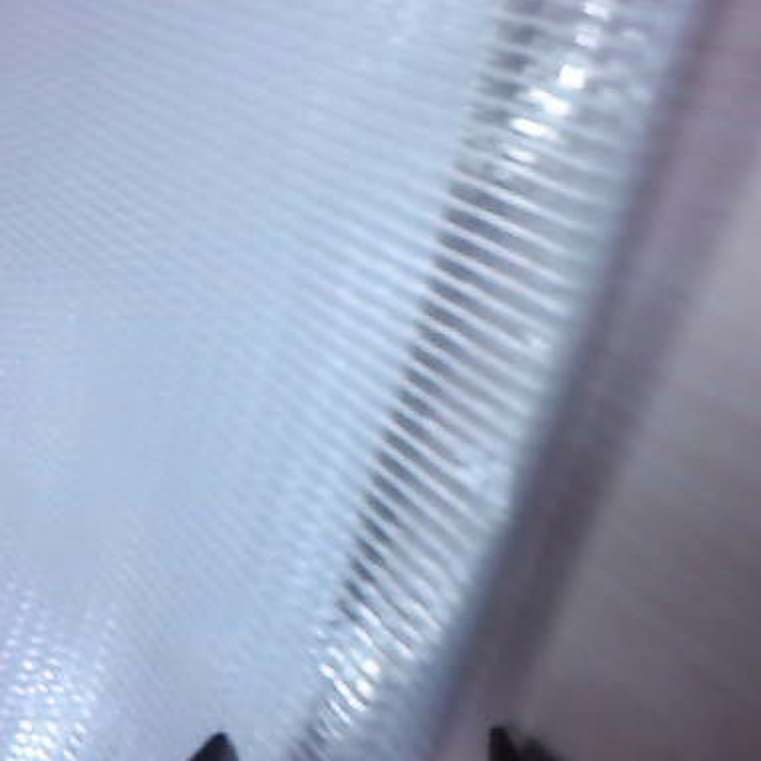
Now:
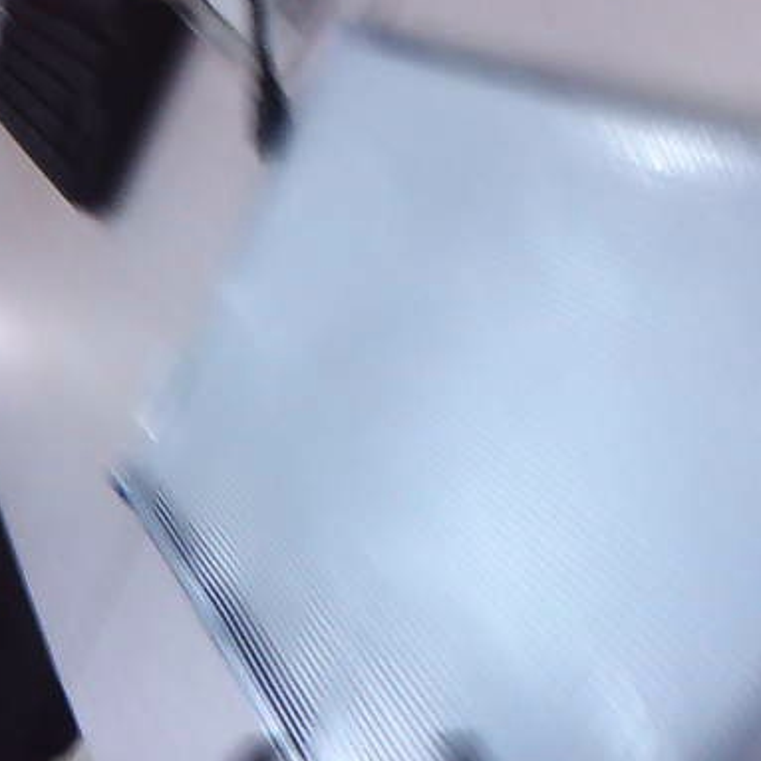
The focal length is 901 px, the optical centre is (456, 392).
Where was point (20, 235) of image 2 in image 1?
out of view
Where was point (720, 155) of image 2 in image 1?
out of view
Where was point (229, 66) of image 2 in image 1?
out of view
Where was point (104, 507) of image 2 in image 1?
out of view
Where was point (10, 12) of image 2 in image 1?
out of view
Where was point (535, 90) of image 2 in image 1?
out of view
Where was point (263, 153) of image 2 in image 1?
out of view
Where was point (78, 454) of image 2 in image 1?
out of view
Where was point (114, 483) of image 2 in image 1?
out of view
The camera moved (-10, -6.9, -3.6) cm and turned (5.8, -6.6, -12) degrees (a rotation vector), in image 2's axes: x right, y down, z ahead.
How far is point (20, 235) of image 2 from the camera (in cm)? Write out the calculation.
In image 1: out of view, so can't triangulate
Depth ≈ 69.1 cm
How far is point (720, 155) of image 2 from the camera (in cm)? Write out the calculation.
In image 1: out of view, so can't triangulate
Depth ≈ 23.5 cm
